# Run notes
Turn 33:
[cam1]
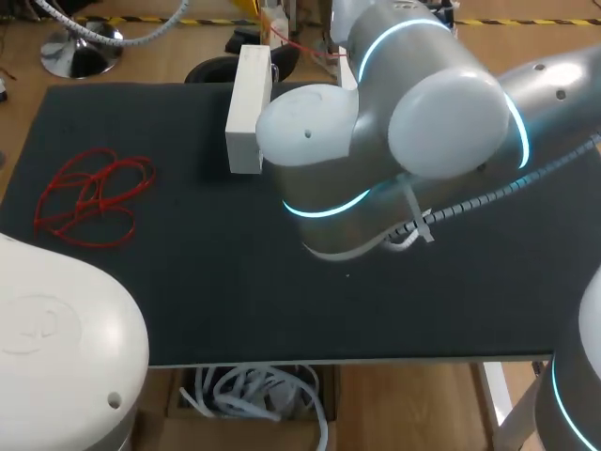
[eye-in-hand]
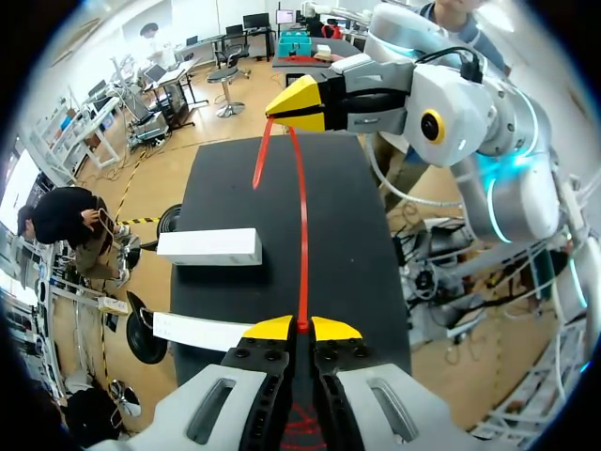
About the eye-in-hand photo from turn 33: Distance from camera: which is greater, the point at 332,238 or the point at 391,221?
The point at 391,221.

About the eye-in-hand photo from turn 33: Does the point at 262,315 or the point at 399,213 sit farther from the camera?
The point at 399,213.

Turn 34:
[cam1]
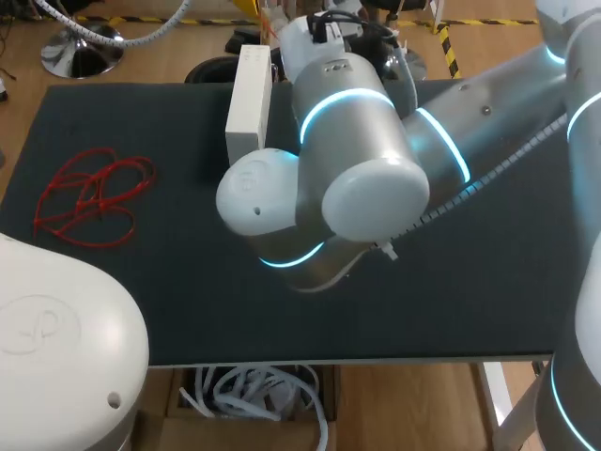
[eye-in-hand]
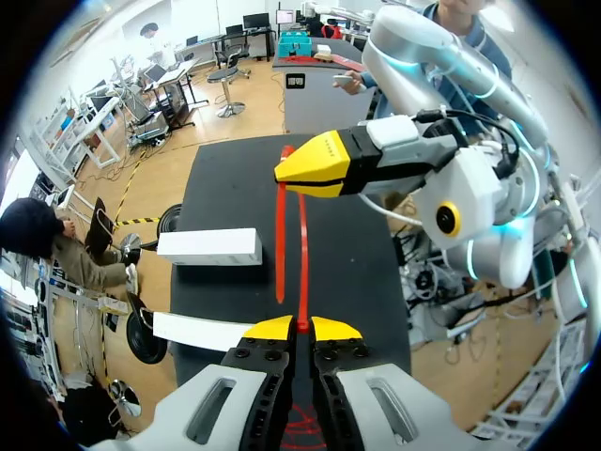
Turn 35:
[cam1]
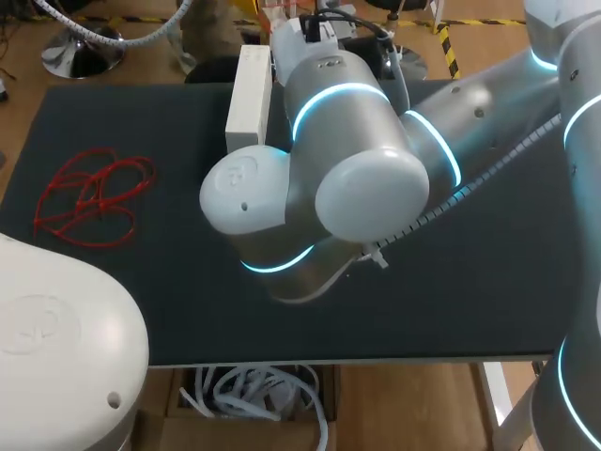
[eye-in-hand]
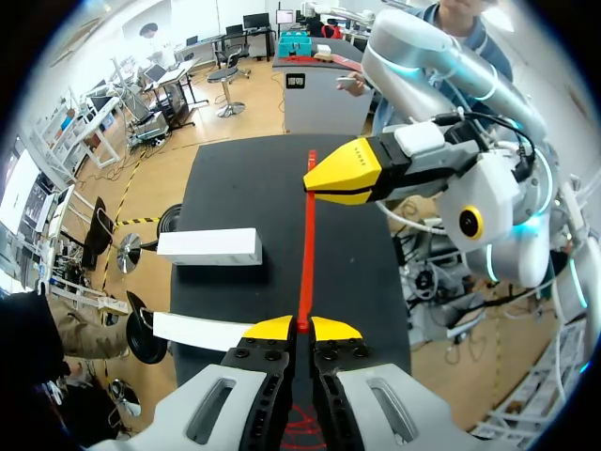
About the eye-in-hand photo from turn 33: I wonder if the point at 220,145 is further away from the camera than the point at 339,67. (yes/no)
Yes.

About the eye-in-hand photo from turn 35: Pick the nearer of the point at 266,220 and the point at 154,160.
The point at 266,220.

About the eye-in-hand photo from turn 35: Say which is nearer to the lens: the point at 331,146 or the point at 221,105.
The point at 331,146.

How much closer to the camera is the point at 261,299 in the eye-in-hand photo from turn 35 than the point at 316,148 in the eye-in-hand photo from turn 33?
23.5 cm.

